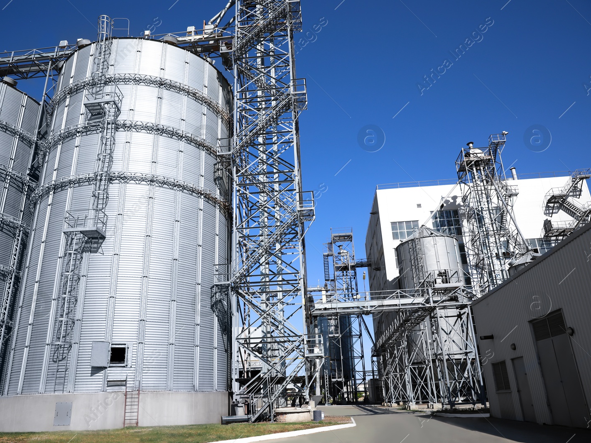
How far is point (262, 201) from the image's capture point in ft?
101

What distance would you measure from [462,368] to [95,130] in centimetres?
3068

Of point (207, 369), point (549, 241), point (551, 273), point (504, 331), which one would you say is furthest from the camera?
point (549, 241)

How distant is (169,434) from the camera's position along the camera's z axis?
17.3m

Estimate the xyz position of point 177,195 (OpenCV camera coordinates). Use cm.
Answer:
(-708, -155, 2703)

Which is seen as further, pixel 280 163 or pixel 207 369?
pixel 280 163

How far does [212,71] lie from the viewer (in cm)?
3256

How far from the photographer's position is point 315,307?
97.5 ft

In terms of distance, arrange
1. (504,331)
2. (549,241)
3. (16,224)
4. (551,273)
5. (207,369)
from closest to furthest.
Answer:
1. (551,273)
2. (504,331)
3. (207,369)
4. (16,224)
5. (549,241)

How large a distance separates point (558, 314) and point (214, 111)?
2415cm

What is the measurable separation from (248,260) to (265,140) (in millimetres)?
10443

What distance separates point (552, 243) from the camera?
4934 cm

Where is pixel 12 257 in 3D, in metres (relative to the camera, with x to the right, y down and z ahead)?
(-19.56, 2.50, 30.98)

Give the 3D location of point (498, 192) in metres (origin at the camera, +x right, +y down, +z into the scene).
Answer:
(19.99, -2.83, 44.93)

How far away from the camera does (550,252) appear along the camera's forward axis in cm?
1689

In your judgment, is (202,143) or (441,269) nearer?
(202,143)

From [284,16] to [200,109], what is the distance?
32.5 feet

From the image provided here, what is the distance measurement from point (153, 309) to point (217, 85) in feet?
56.3

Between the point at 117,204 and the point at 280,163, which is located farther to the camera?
the point at 280,163

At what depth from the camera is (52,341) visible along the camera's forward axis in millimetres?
22585

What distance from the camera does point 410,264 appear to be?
39.3m

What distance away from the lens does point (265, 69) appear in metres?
34.4

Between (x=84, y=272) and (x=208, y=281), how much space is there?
689 centimetres
